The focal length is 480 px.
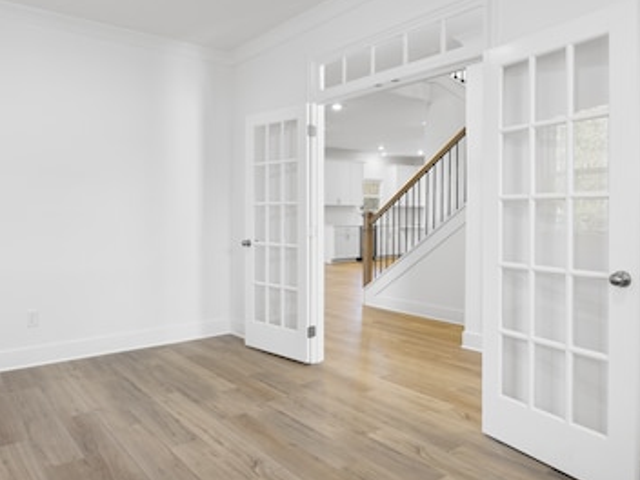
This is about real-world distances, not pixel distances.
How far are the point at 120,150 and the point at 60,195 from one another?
62 cm

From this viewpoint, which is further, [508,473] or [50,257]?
[50,257]

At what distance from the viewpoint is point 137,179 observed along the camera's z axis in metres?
4.13

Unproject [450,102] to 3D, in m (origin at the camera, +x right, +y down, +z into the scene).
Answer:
(1.71, -1.84, 6.32)

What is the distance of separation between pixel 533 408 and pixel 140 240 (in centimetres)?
328

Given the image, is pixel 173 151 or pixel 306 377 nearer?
pixel 306 377

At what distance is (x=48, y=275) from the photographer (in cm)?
372

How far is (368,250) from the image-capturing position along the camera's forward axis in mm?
6656

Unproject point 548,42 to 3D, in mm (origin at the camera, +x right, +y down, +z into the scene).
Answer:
(1059, -925, 2223)

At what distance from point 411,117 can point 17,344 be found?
277 inches

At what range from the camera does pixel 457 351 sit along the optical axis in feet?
13.9

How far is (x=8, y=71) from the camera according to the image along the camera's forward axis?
3466mm

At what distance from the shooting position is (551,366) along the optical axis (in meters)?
2.33

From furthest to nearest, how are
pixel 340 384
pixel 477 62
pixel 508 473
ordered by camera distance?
pixel 340 384 → pixel 477 62 → pixel 508 473

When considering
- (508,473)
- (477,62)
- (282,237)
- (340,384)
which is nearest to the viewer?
(508,473)

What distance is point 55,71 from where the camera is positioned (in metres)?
3.67

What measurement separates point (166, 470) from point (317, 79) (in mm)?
2889

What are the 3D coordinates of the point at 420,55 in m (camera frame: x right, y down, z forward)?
(0.75, -1.39, 3.55)

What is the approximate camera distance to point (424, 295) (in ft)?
18.4

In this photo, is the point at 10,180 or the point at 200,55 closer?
the point at 10,180

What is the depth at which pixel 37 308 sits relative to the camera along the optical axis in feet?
12.1

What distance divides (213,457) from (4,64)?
3.20m

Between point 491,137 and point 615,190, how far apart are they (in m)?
0.66
